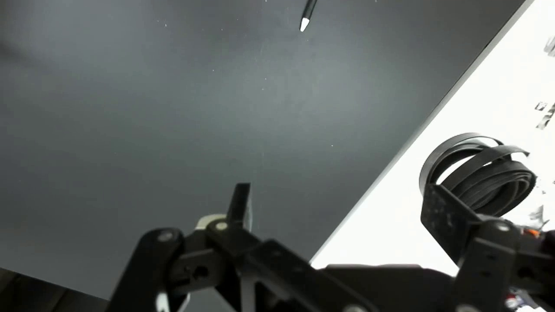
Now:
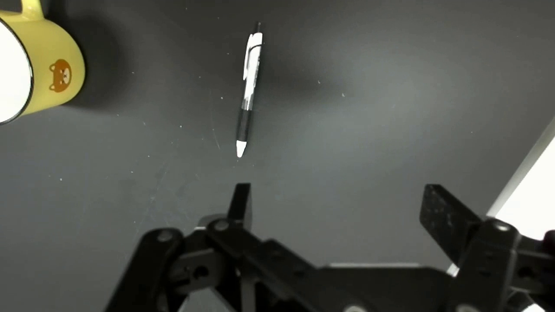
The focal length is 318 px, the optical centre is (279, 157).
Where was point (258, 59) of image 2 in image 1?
out of view
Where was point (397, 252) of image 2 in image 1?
[383, 121]
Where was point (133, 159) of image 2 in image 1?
[225, 18]
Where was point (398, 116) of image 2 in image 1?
[405, 22]
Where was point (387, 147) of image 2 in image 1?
[394, 43]
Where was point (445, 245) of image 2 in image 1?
on the gripper
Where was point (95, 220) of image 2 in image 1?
[184, 63]
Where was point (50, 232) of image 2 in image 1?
[145, 68]
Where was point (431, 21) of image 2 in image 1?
out of view
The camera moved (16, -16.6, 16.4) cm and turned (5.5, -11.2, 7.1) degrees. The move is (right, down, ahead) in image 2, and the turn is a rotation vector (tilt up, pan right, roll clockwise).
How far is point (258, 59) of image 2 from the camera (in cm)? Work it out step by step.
Match in image 1: out of view, so can't triangulate
Depth ≈ 32.4 cm
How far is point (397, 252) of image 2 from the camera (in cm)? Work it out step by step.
Match in image 1: (383, 121)
Lens distortion: small
Without the rotation = (383, 121) rotated by (-5.5, 11.2, -7.1) degrees = (452, 132)
Shift in y = 132 − 252 = -120 px
Pixels from centre = 132 − 157 = -25 px
Depth = (focal length × move down − pixels from centre × move ahead) / shift = (318 × (-16.6) − (-25) × 16.4) / (-120) = (-5278.8 − (-410)) / (-120) = -4868.8 / (-120) = 40.6 cm
